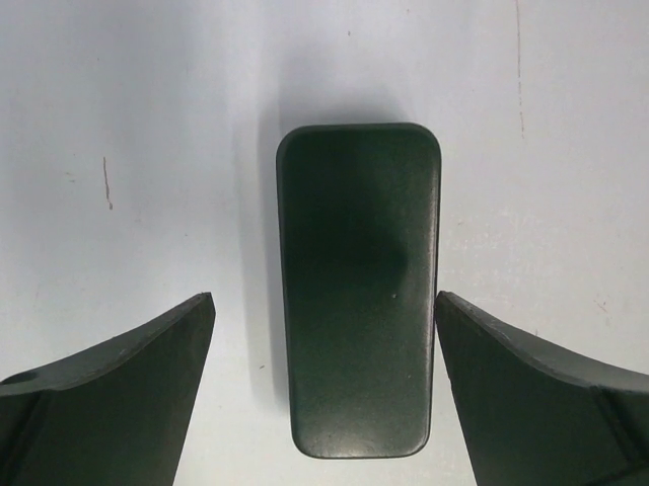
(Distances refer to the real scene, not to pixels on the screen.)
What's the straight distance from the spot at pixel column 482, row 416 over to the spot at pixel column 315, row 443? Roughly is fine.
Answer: approx. 4in
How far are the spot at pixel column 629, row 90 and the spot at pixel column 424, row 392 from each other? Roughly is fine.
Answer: approx. 7in
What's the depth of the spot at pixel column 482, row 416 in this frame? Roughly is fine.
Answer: approx. 4in
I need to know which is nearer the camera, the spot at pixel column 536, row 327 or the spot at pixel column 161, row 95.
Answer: the spot at pixel column 161, row 95
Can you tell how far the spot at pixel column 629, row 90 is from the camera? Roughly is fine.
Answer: approx. 7in
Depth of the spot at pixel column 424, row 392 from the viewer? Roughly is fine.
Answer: approx. 7in
